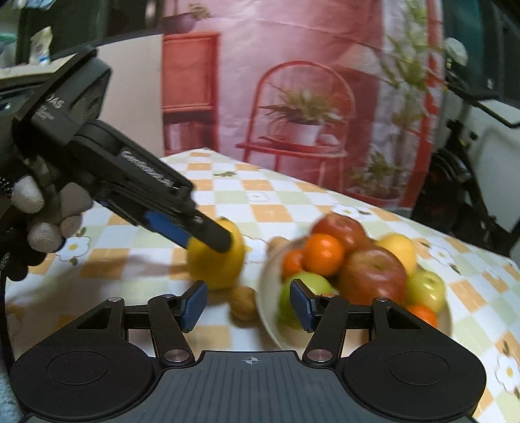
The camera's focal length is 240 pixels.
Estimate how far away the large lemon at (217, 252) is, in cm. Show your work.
Real span: about 5.0 cm
Endpoints: (187, 254), (244, 252)
Span in the image = sqrt((244 - 187)^2 + (254 - 252)^2) = 57 px
Distance = focal length * real span / span in the image = 240 * 5.0 / 57 = 21.1 cm
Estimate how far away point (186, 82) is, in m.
0.71
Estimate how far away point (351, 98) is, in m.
0.79
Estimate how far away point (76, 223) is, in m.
0.14
